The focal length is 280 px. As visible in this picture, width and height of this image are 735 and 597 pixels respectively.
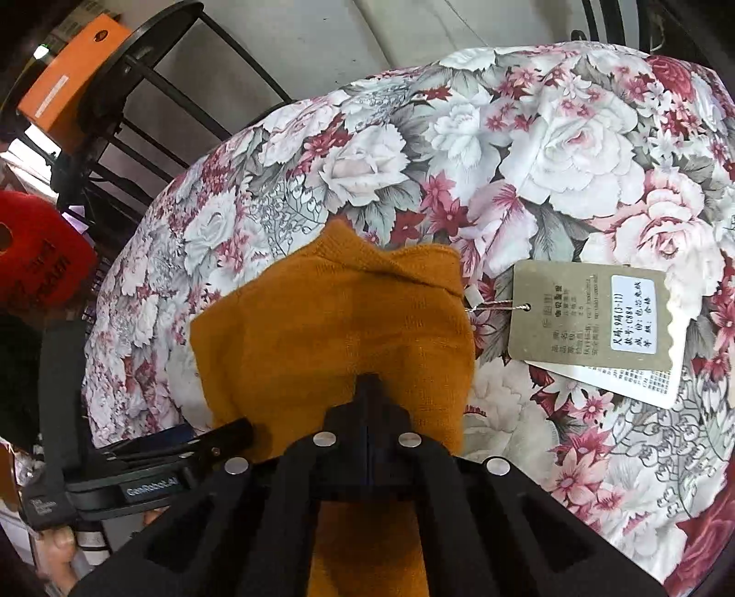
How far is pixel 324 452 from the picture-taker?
7.3cm

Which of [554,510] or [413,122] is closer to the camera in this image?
[554,510]

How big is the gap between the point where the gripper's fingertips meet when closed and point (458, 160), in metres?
0.135

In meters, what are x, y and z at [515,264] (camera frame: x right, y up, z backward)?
(0.071, 0.023, -0.122)

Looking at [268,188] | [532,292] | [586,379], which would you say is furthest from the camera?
[268,188]

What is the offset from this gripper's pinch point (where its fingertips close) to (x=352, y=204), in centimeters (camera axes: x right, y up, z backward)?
(-1.3, 10.9, -5.1)

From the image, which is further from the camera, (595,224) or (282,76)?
(282,76)

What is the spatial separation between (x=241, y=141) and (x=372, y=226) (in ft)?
0.778

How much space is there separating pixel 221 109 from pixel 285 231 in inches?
30.04

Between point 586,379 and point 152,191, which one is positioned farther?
point 152,191

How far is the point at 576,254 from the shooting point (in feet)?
0.352

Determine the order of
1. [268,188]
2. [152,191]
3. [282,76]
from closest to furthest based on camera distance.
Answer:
[268,188] → [282,76] → [152,191]

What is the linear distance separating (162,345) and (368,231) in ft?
0.850

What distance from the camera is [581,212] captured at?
0.108m

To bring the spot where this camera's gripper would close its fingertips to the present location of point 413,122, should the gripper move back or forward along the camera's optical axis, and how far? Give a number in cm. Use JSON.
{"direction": "forward", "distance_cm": 2.9}

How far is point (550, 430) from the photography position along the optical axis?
0.098 metres

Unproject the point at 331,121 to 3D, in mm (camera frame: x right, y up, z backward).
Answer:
(-34, 171, -209)

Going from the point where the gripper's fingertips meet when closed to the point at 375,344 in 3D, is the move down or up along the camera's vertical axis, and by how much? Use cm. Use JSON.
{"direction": "up", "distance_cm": 2.4}

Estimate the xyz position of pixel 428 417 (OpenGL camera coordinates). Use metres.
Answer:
(0.023, -0.041, -0.104)

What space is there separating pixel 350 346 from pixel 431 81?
197 mm

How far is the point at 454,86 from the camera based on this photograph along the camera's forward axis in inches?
5.78

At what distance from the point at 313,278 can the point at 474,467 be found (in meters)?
0.095

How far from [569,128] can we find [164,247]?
43.5cm

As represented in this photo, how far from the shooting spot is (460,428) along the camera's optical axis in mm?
106

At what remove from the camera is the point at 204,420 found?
7.74 inches

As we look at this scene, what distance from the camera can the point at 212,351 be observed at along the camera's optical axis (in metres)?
0.134

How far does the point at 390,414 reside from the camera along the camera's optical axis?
9.2cm
